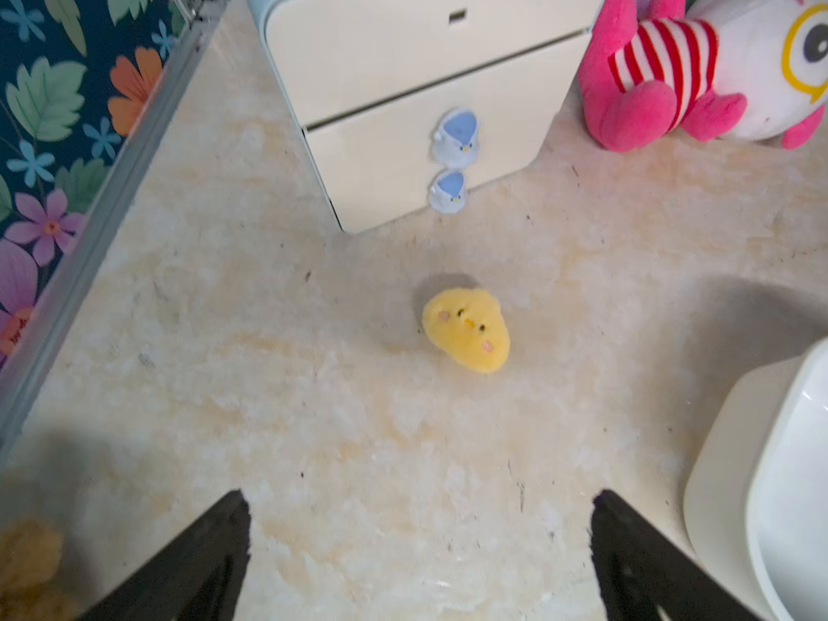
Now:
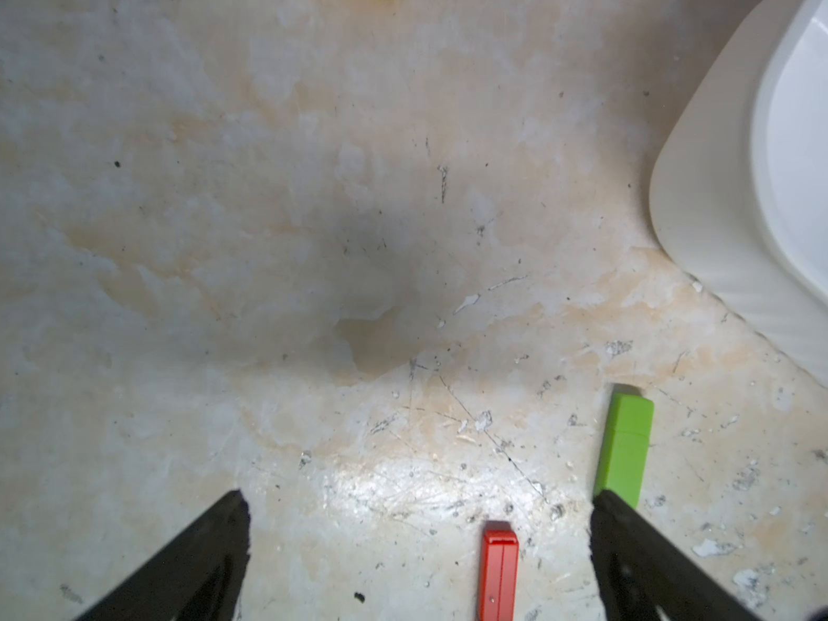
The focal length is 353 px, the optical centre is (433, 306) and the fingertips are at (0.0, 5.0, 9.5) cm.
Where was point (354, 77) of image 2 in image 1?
[459, 417]
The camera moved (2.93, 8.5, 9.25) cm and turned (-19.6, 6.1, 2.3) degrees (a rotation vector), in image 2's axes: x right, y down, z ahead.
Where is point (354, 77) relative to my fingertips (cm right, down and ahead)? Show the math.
Same point in image 1: (459, 417)
Lens distortion: small, but non-square pixels can throw off triangulation
Depth ≈ 16.5 cm
Right of the camera ≈ -3.7 cm
Down from the camera ≈ -10.0 cm
Offset = (right, down, depth) - fingertips = (-3.7, -10.0, 16.5) - (0.0, 5.0, 9.5) = (-3.7, -15.0, 7.0) cm
Between the fingers? no
